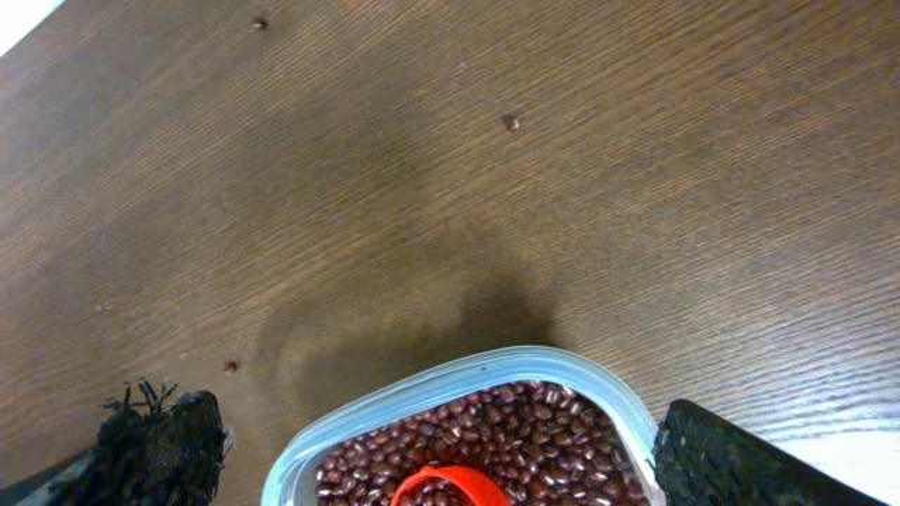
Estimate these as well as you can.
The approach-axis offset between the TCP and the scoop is 6.2 centimeters.
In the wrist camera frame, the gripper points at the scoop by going down.
